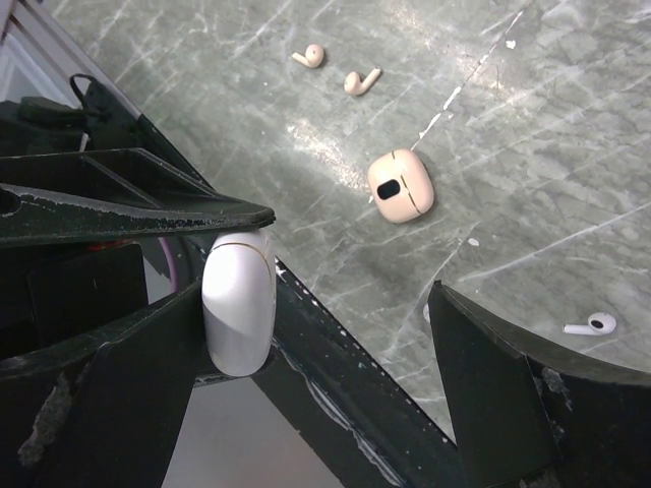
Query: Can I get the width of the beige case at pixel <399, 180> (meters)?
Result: 0.043 meters
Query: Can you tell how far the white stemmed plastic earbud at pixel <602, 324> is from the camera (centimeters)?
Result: 26.2 centimeters
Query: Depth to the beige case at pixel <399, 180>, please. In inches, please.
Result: 11.8 inches
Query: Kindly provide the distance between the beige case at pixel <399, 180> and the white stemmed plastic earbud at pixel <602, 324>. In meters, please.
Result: 0.168 meters
